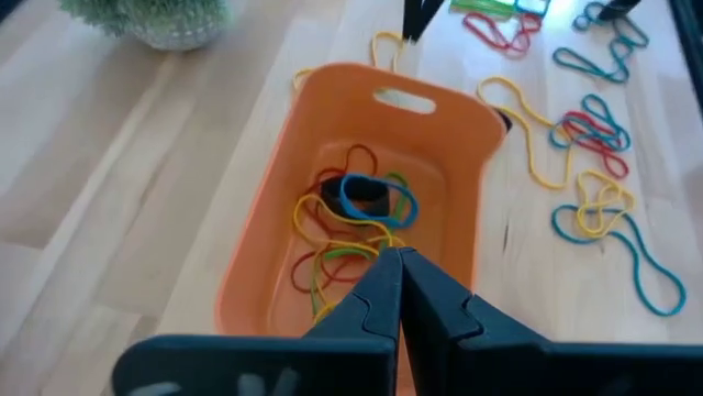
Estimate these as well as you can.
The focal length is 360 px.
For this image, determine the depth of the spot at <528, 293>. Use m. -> 0.278 metres
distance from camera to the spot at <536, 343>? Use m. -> 0.035 metres
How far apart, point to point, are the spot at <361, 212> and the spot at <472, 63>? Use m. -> 0.234 metres
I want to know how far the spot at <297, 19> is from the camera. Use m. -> 0.373 metres
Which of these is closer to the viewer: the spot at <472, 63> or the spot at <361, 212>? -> the spot at <361, 212>
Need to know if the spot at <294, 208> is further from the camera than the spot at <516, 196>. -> no
